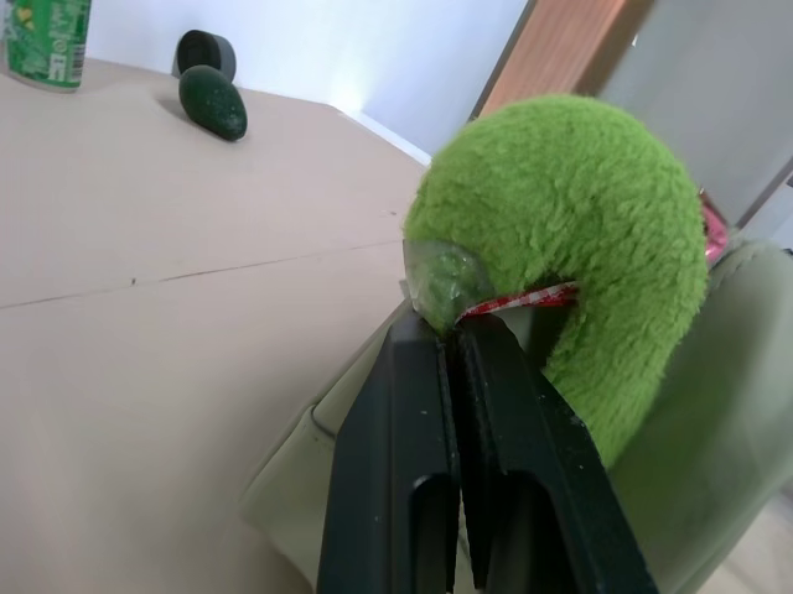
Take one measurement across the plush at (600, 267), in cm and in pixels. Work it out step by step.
Actual span ≈ 5.4 cm
Edge pixels: (472, 122), (673, 348)
Span in pixels = √((673 - 472)² + (348 - 122)²) = 302 px
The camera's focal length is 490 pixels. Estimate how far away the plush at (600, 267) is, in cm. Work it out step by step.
Distance from the camera = focal length · actual span / span in pixels = 490 · 5.4 / 302 = 8.8 cm
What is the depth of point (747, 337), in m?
0.095
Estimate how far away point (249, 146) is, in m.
0.515
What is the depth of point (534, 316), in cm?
9.1
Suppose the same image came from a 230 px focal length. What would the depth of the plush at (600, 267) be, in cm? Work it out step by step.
Distance from the camera = focal length · actual span / span in pixels = 230 · 5.4 / 302 = 4.1 cm
